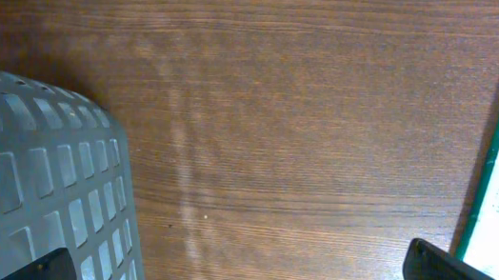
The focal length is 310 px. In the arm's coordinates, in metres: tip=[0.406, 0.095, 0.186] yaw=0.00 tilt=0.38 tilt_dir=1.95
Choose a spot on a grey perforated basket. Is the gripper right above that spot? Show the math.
Grey perforated basket: pixel (29, 179)
Where the gripper would land: (261, 169)
Offset right in the image ≈ -0.107 m
Offset up in the image ≈ 0.014 m, ignoring height (the point only appears below the landing spot because of the viewpoint)
Image right, in the arm's axes = (cos(yaw), sin(yaw)) = (cos(0.00), sin(0.00)) = (1.000, 0.000)
Image up, in the arm's axes = (-sin(yaw), cos(yaw)) = (0.000, 1.000)
Move = offset right × image right + offset up × image up = -0.107 × (1.000, 0.000) + 0.014 × (0.000, 1.000) = (-0.107, 0.014) m
Goal = tip + move = (0.406, 0.095) + (-0.107, 0.014) = (0.299, 0.109) m
Distance to move = √((-0.107)² + 0.014²) = 0.108 m
Lined up (within 0.02 m)? 0.108 ≥ 0.02, so no
